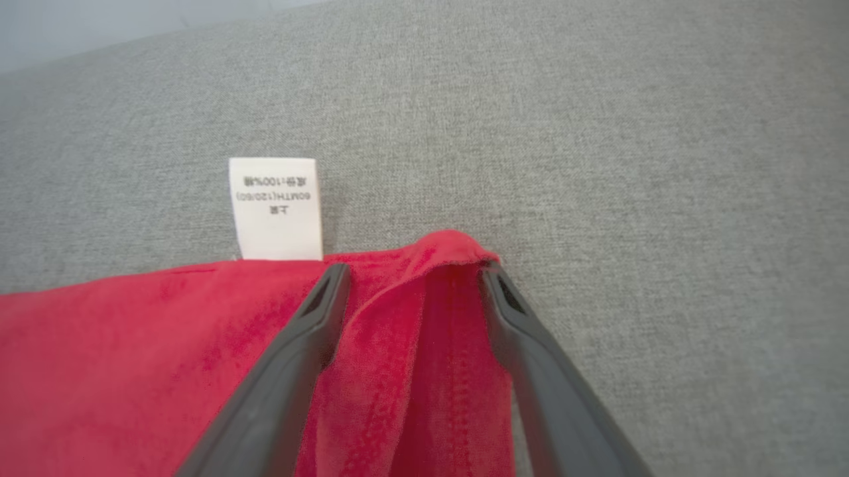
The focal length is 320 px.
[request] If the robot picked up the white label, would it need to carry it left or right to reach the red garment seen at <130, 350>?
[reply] left
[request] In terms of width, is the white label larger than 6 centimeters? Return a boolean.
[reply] false
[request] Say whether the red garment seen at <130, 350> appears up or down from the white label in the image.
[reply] down
